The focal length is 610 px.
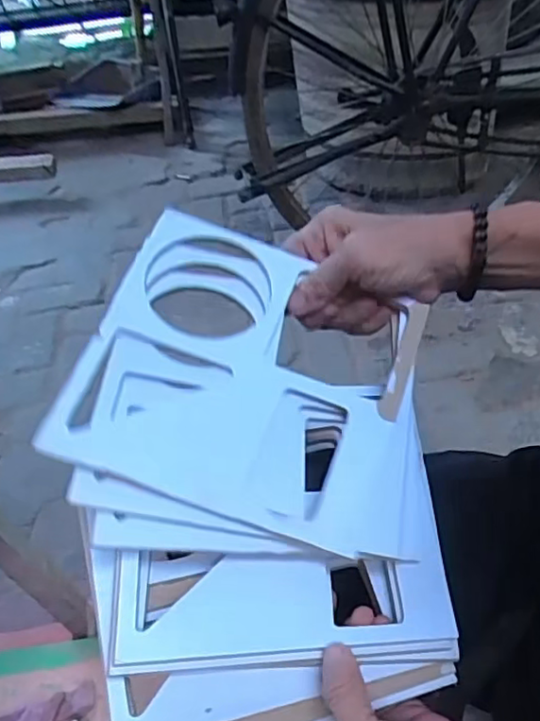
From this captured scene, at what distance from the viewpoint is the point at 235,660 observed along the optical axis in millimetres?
328

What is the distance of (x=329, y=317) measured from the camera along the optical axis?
46.5 cm

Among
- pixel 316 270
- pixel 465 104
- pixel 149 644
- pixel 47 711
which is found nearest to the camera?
pixel 149 644

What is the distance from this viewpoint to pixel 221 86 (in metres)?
2.116

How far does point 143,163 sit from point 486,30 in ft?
3.389

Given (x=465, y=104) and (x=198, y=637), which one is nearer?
(x=198, y=637)

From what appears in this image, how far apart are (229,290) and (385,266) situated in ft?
0.374

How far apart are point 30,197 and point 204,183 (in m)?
0.500

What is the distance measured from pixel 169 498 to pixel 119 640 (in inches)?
3.42

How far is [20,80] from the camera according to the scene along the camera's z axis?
2323 millimetres

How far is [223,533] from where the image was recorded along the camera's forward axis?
36.1 cm

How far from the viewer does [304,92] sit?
163.2 cm

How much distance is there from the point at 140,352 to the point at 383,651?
9.76 inches

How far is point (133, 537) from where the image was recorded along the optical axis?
0.359 metres

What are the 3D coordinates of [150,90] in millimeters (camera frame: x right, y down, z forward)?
(-365, -822, 2220)

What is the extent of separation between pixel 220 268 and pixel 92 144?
6.227 feet

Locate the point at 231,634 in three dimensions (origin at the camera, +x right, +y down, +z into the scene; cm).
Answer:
(-2.2, 16.2, 33.6)

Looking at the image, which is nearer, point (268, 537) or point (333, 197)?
point (268, 537)

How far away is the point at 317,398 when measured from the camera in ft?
1.350

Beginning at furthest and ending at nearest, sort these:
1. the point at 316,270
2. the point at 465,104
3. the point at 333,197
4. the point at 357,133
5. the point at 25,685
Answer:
the point at 333,197 → the point at 357,133 → the point at 465,104 → the point at 25,685 → the point at 316,270

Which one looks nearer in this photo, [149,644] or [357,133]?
[149,644]

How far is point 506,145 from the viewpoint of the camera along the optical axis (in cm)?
143.8

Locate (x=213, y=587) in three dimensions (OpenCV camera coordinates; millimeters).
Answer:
(-34, 141, 357)
